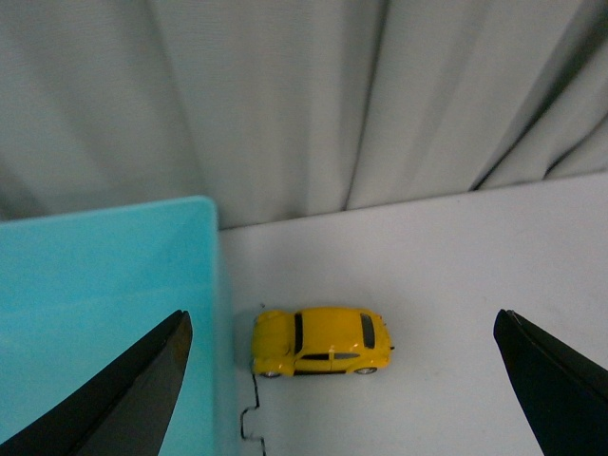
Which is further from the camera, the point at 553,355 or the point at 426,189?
the point at 426,189

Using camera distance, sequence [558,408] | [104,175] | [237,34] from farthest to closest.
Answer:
[104,175]
[237,34]
[558,408]

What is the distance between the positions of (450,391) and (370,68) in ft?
0.850

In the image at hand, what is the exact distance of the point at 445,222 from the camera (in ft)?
1.327

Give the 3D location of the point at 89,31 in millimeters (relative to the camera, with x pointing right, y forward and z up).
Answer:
(-128, 225, 121)

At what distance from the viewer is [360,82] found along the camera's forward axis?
29.1 cm

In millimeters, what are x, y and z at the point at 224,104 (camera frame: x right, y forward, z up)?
(-58, 276, 94)

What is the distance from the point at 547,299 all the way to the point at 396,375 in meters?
0.169

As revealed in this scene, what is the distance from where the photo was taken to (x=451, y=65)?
0.284m

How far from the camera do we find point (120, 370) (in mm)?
75

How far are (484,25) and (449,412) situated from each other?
0.943 feet

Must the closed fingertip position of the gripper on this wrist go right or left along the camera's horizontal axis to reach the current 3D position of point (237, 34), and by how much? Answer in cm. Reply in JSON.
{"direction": "left", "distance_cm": 5.1}

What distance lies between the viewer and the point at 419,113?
12.58 inches

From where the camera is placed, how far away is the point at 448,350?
1.055 feet

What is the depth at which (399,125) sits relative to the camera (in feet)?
1.078

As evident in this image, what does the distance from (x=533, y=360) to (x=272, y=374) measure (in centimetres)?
24.9

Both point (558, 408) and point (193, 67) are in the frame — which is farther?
point (193, 67)

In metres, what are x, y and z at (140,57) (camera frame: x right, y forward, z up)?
(-0.105, 0.242, 0.113)

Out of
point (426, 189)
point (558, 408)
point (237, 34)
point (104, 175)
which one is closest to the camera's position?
point (558, 408)

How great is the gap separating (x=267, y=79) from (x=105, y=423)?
0.814ft

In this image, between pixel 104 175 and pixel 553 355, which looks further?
pixel 104 175

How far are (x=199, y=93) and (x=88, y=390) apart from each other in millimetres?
236

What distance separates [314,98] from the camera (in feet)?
0.955

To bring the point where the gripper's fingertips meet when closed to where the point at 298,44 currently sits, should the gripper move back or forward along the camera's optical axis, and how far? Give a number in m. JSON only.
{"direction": "forward", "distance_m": 0.153}

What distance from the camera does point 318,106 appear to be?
0.981 ft

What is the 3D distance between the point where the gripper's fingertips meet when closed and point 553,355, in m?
0.049

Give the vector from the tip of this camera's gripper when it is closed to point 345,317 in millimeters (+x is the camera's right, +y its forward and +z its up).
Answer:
(23, 193, -44)
